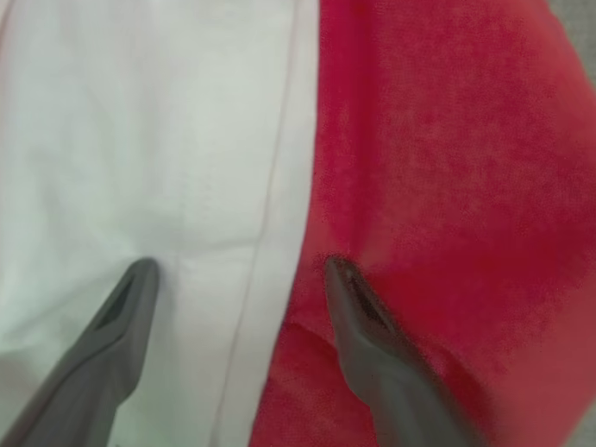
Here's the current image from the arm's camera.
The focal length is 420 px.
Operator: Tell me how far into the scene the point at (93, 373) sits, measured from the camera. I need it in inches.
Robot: about 2.6 inches
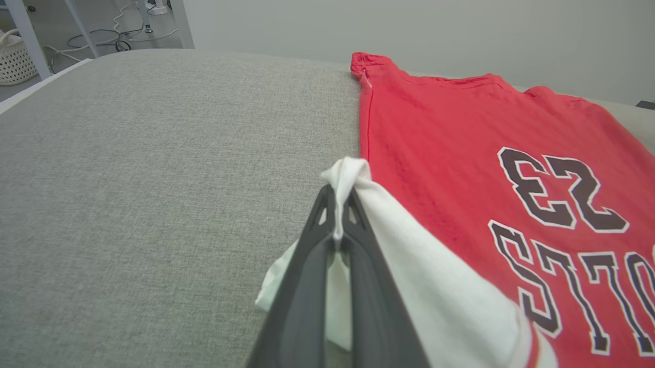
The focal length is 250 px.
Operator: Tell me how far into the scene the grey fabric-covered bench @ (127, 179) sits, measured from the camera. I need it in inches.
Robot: about 6.8 inches
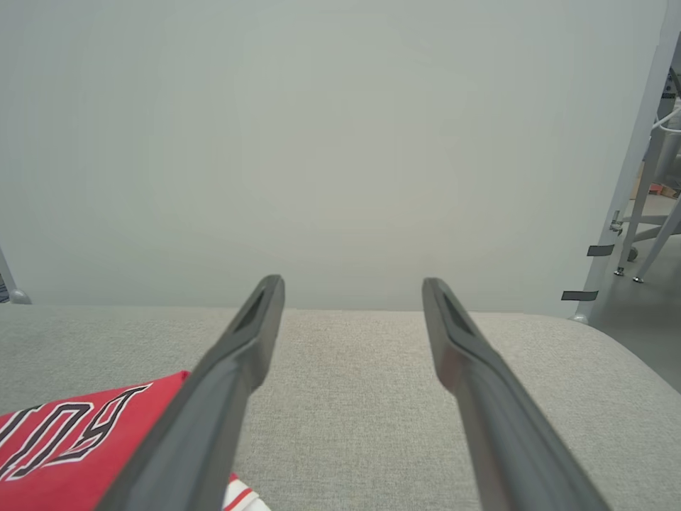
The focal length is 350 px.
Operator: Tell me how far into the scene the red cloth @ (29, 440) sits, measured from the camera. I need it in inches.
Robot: about 8.2 inches
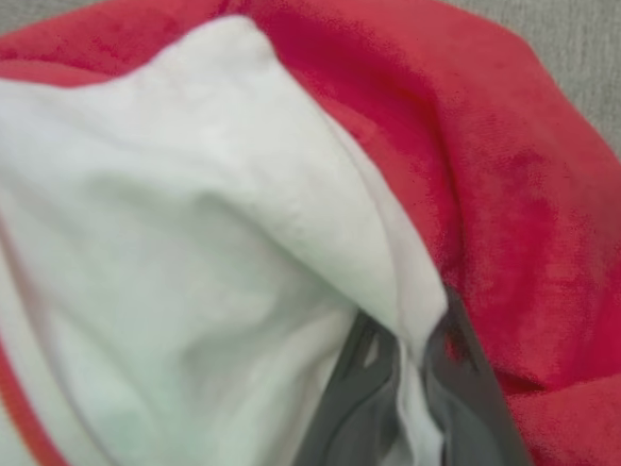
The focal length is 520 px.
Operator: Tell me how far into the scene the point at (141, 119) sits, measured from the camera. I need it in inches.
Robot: about 4.5 inches
